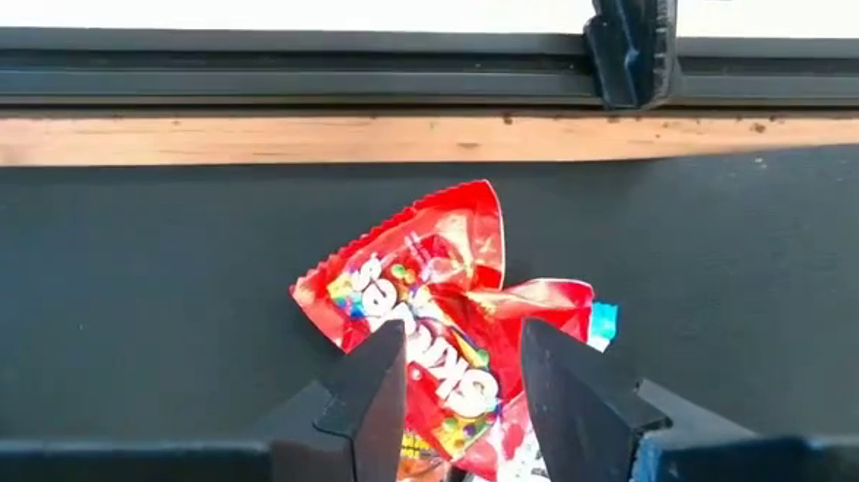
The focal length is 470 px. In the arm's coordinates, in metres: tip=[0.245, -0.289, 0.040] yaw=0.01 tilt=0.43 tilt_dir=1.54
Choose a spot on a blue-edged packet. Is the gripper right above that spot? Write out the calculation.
Blue-edged packet: pixel (602, 322)
Spot straight below the gripper: (460, 328)
Error right in the picture ≈ 0.045 m
Error up in the picture ≈ 0.002 m
Picture right, in the arm's axes = (cos(yaw), sin(yaw)) = (cos(0.01), sin(0.01)) = (1.000, 0.010)
Picture up, in the arm's axes = (-sin(yaw), cos(yaw)) = (-0.010, 1.000)
Move = error right · picture right + error up · picture up = 0.045 · (1.000, 0.010) + 0.002 · (-0.010, 1.000) = (0.045, 0.002) m
Goal = tip + move = (0.245, -0.289) + (0.045, 0.002) = (0.290, -0.287) m
Distance to move = √(0.045² + 0.002²) = 0.045 m
Lined up (within 0.02 m)? 0.045 ≥ 0.02, so no
